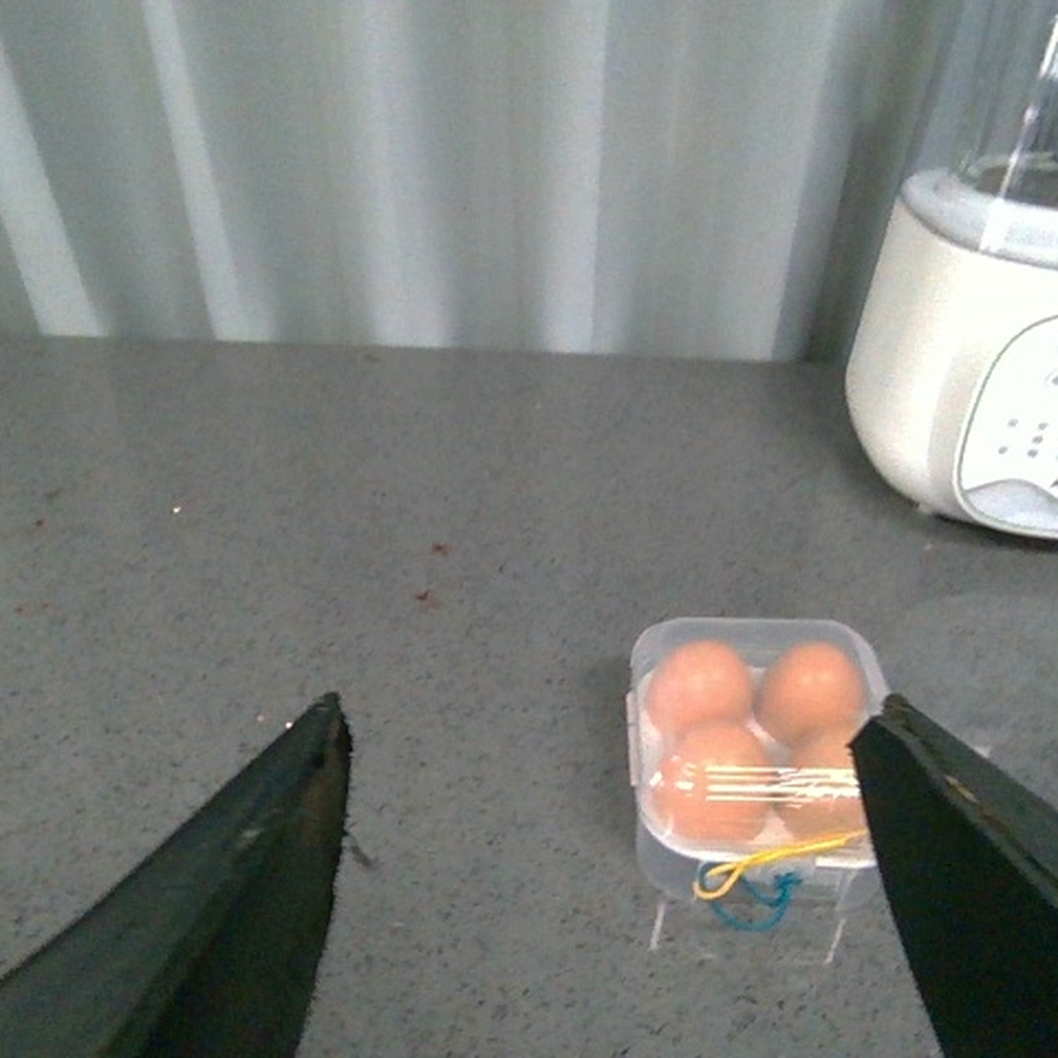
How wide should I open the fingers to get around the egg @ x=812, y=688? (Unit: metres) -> 0.040
